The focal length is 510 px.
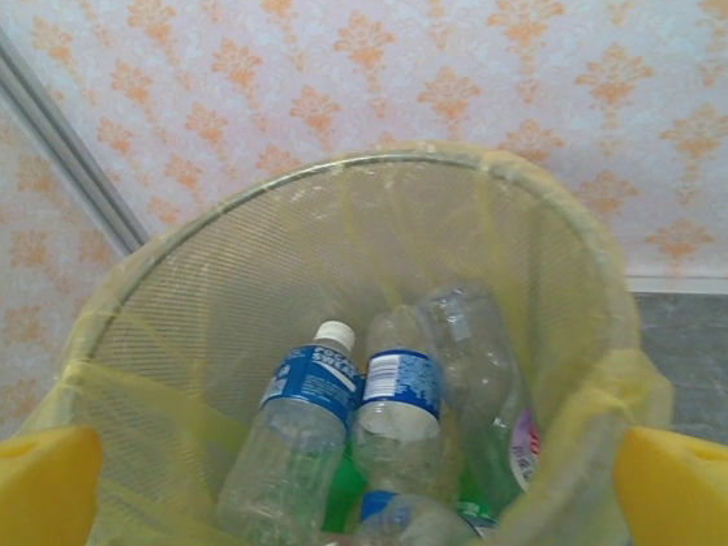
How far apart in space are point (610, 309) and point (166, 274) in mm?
243

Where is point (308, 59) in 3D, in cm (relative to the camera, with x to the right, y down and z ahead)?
(-5.5, -21.0, 49.4)

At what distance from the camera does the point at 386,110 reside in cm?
51.2

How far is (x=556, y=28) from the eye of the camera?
1.361ft

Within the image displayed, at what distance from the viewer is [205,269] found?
12.90 inches

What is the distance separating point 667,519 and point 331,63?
0.48m

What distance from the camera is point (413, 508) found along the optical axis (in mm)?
257

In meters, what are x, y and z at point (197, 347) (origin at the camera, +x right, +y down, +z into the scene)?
(-0.108, 0.048, 0.328)

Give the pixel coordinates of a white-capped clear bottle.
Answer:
[308, 429]

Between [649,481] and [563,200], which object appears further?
[563,200]

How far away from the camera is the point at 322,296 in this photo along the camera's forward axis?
0.38 m

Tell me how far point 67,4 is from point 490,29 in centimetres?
43.6

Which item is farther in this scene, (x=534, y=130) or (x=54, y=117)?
(x=54, y=117)

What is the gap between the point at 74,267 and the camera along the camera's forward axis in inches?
27.15

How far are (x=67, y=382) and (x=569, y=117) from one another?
44.6 centimetres

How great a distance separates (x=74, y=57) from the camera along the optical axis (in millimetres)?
566

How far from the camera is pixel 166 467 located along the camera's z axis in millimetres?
285

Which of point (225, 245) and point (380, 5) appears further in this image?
point (380, 5)
